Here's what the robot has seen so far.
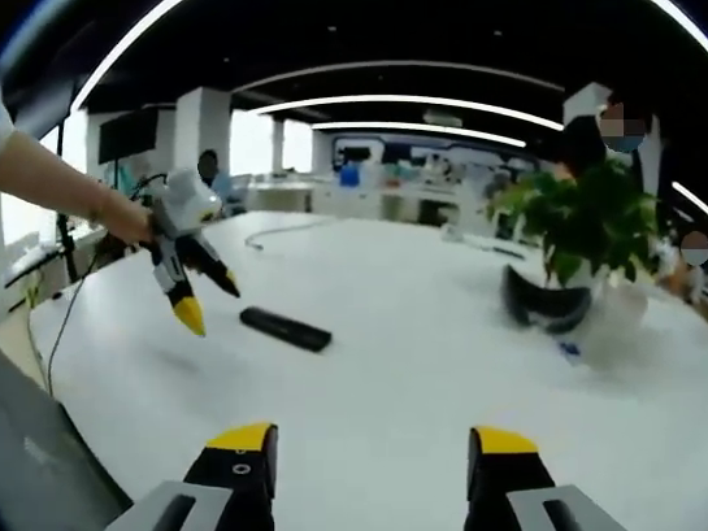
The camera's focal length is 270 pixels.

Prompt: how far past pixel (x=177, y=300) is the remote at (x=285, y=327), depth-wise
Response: 4 inches

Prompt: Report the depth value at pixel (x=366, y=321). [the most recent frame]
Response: 16 inches

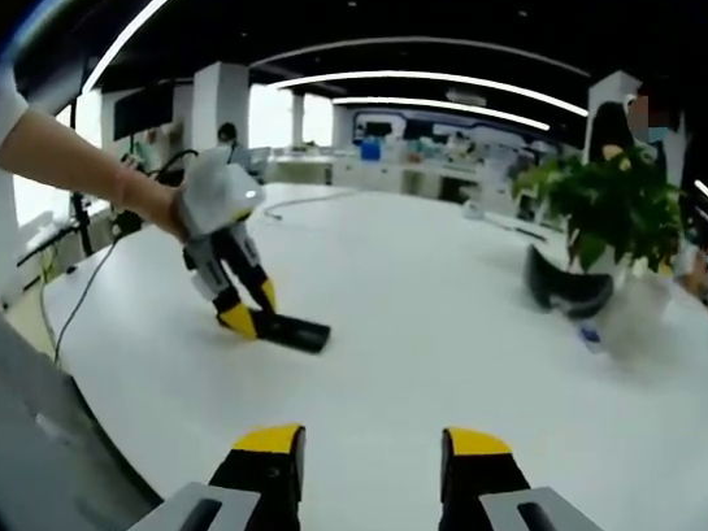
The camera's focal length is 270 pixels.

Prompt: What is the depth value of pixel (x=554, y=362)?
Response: 10 inches

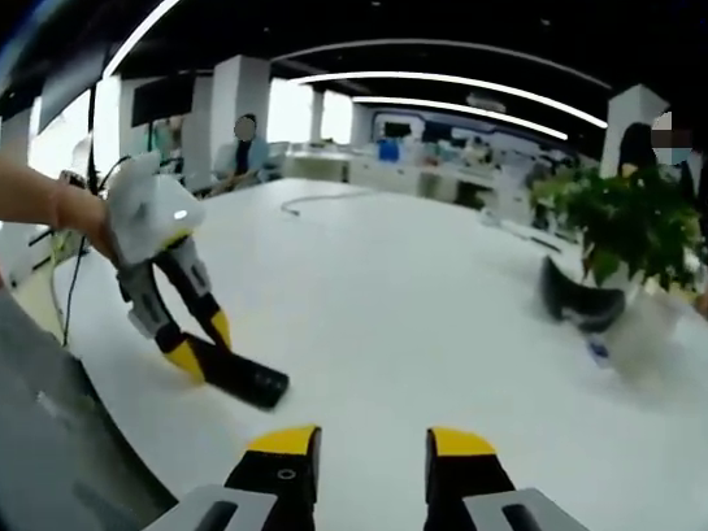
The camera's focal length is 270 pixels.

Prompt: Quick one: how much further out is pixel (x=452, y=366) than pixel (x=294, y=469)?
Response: 8 inches

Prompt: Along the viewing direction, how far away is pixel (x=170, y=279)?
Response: 9 inches

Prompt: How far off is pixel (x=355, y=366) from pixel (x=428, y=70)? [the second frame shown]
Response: 193 inches

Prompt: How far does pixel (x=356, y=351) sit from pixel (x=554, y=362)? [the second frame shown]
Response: 10 inches

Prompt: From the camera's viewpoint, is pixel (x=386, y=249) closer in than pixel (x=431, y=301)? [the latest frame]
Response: no

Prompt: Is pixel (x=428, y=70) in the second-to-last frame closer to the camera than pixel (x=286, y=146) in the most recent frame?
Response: no

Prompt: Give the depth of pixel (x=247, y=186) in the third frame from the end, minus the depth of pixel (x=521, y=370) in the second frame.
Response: 94 inches

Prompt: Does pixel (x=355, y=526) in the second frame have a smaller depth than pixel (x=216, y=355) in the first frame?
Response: yes

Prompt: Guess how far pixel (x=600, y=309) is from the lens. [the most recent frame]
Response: 12 inches

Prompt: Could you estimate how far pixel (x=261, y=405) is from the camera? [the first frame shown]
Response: 9 inches

